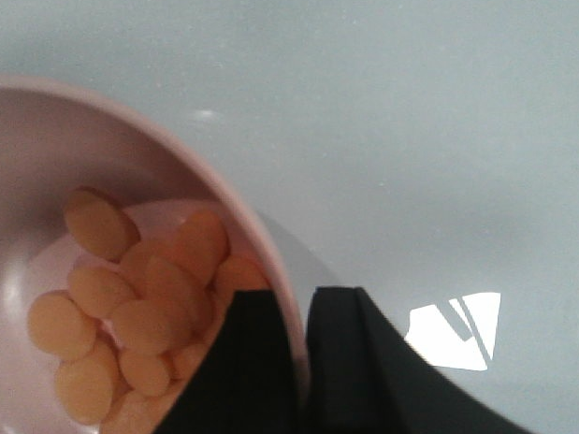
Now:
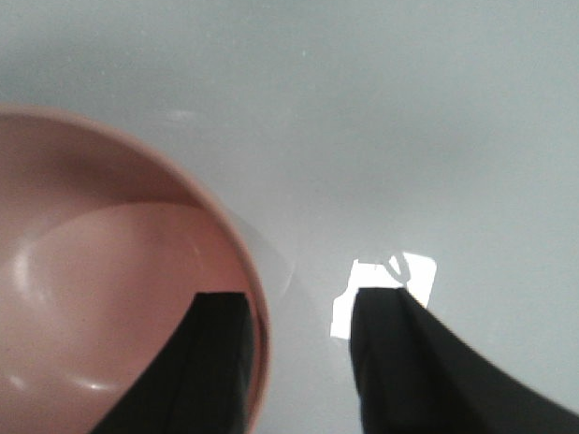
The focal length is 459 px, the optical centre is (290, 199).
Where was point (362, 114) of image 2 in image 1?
[534, 88]
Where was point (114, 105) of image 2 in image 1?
[224, 117]
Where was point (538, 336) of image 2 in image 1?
out of view
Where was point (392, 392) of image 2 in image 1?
on the gripper
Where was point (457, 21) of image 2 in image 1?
out of view
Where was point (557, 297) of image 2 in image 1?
out of view
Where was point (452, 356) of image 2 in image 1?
on the gripper
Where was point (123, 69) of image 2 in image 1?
[233, 74]
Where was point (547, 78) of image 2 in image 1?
out of view
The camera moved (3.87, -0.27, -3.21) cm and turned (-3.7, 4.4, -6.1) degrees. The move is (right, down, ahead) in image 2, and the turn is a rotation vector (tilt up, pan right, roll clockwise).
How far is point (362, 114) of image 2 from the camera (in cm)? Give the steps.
In image 1: (534, 88)
Lens distortion: small
Without the rotation = (534, 88) rotated by (3.7, -4.4, 6.1) degrees = (505, 85)
Disparity in x = 505 - 362 = 143 px
Pixels from centre = 505 - 290 = 215 px
Depth = (focal length × move right - pixels from centre × move ahead) / disparity = (459 × 3.87 - 215 × (-3.21)) / 143 = (1776.33 - (-690.15)) / 143 = 2466.48 / 143 = 17.2 cm
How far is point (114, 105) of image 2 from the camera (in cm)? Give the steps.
In image 1: (224, 117)
Lens distortion: small
Without the rotation = (224, 117) rotated by (3.7, -4.4, 6.1) degrees = (197, 76)
Disparity in x = 197 - 114 = 83 px
Pixels from centre = 197 - 290 = -93 px
Depth = (focal length × move right - pixels from centre × move ahead) / disparity = (459 × 3.87 - (-93) × (-3.21)) / 83 = (1776.33 - 298.53) / 83 = 1477.8 / 83 = 17.8 cm
